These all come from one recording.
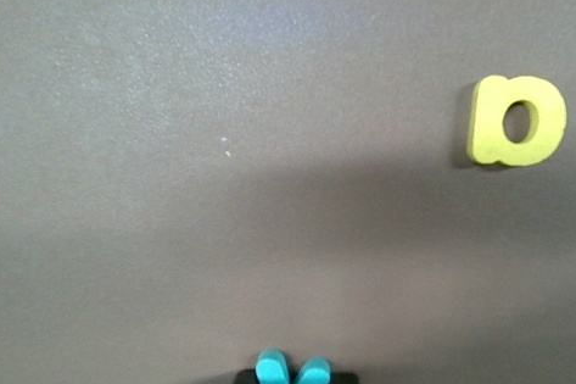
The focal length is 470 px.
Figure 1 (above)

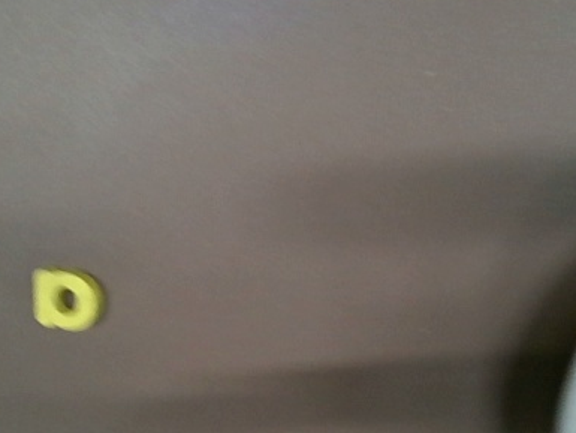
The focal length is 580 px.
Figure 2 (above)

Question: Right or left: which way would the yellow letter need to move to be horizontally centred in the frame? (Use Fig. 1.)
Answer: Left

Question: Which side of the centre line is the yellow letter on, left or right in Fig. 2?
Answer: Left

